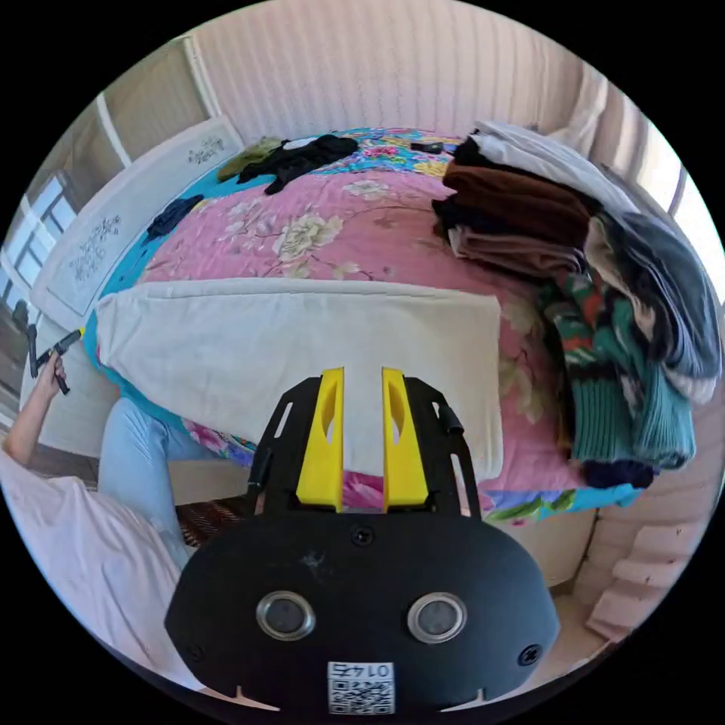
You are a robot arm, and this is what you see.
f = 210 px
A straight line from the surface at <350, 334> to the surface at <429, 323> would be 10cm long.
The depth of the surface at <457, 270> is 30cm.
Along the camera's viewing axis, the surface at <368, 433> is 23cm out.
